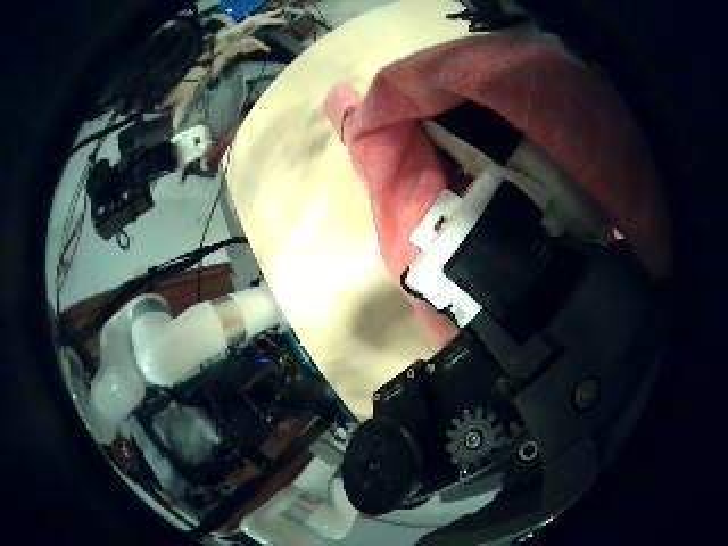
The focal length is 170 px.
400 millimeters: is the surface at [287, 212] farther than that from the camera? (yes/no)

No

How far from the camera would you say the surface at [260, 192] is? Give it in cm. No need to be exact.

Around 29 centimeters.

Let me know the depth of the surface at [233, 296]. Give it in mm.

It's roughly 277 millimeters from the lens.

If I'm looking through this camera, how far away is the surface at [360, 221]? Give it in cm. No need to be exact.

Approximately 21 centimeters.

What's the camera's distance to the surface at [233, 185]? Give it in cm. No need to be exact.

Roughly 34 centimeters.

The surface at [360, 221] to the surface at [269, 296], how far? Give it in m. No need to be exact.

The distance is about 0.25 meters.

